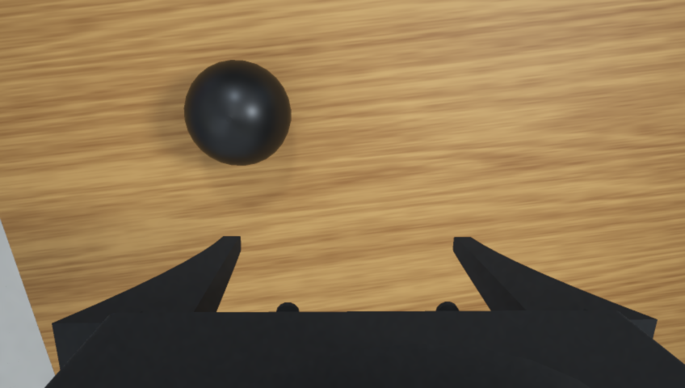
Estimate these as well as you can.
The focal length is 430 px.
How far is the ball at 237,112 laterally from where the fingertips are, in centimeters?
6 cm left
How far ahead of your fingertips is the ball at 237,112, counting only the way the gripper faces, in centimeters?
Approximately 10 cm
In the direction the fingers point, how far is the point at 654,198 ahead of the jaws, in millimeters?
Approximately 172 mm
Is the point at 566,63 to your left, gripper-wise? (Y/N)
N
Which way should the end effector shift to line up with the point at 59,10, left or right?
Left
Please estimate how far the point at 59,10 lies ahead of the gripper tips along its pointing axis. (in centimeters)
Approximately 16 cm
